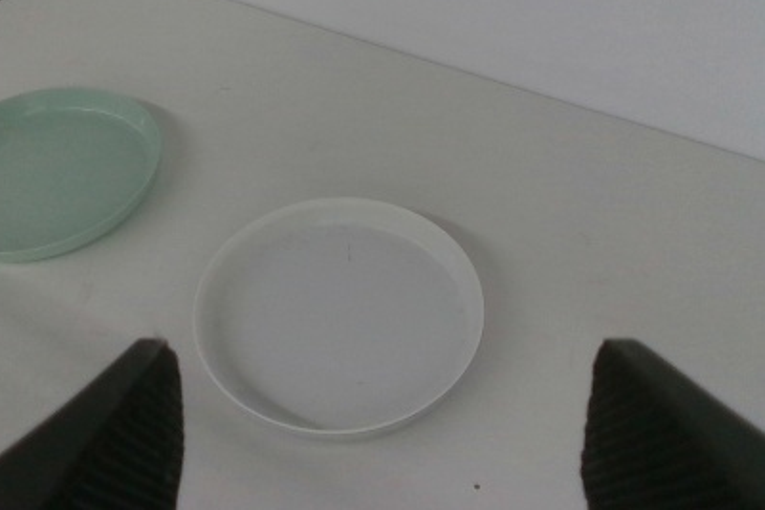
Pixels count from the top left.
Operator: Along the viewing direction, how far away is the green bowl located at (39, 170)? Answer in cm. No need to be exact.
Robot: 68 centimetres
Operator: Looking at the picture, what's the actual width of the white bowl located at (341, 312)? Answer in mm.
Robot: 184 millimetres
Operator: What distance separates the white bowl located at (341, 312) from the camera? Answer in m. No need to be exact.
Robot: 0.56 metres
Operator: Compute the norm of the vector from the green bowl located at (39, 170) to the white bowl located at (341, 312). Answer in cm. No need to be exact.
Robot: 28 centimetres
